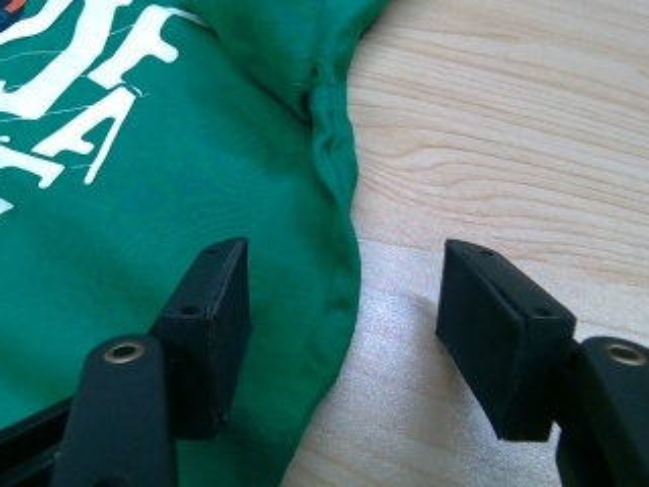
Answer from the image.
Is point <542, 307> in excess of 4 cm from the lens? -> Yes.
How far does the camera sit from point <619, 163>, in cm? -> 14 cm.
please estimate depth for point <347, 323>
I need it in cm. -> 10 cm.
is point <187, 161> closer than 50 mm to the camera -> No.
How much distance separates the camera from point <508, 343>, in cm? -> 7 cm.
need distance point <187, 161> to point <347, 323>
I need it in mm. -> 64 mm.
